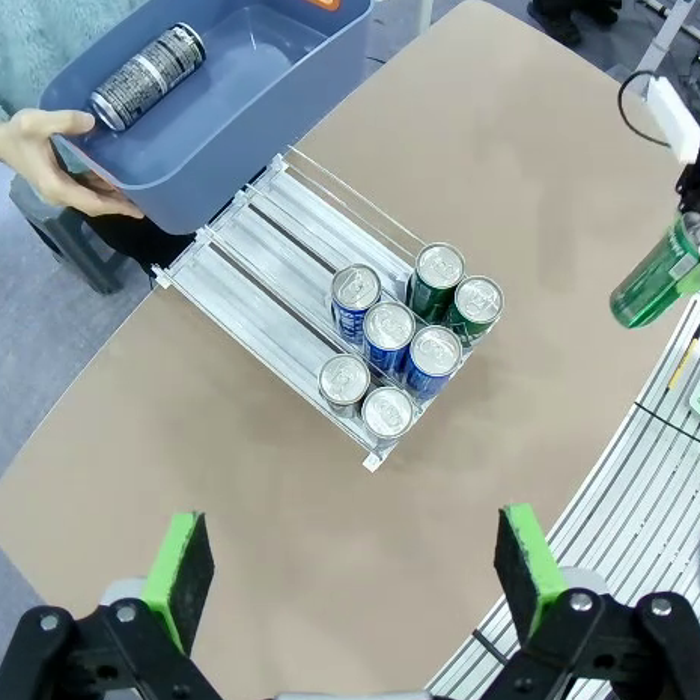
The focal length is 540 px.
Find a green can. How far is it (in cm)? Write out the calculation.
Position in the image: (440, 267)
Edge pixels: (413, 272), (453, 290)
Size in the image = sqrt((453 - 413)**2 + (290 - 272)**2) = 44 px
Physical size ~ 4.4 cm
Depth = focal length * physical size / size in the image = 540 * 4.4 / 44 = 54.0 cm
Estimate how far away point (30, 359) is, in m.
1.574
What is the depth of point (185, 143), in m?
0.495
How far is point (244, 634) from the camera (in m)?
0.589
